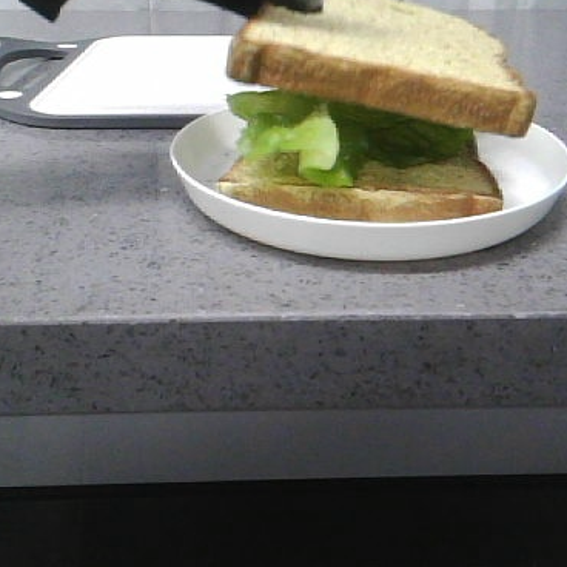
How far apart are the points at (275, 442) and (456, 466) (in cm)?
7.7
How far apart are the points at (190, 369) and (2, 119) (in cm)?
26.7
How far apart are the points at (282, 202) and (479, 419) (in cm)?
11.9
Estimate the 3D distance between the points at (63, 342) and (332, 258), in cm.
10.2
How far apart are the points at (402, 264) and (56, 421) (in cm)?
14.9
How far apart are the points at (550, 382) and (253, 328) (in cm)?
11.0
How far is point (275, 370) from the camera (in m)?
0.269
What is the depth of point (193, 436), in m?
0.303
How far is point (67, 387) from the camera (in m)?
0.269
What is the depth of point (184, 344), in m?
0.263
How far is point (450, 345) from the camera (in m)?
0.266
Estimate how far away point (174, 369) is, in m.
0.267
